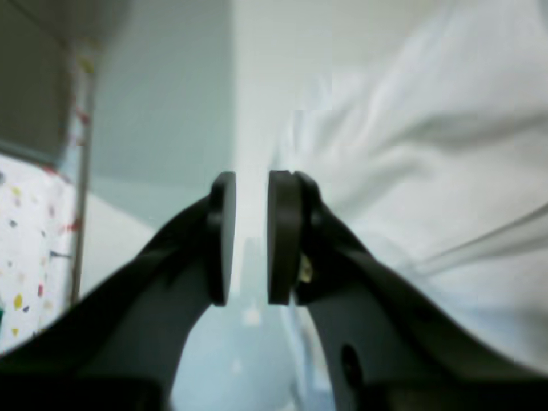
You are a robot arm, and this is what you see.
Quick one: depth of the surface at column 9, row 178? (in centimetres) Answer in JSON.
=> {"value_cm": 27.2}
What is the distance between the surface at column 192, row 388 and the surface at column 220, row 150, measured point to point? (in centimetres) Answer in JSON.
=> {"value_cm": 16.9}
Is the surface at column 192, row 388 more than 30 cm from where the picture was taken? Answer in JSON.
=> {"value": false}
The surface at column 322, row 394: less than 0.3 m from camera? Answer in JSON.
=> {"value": true}
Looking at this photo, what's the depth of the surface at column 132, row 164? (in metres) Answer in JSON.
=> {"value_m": 0.246}
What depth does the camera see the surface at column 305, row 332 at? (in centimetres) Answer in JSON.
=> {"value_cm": 20.1}
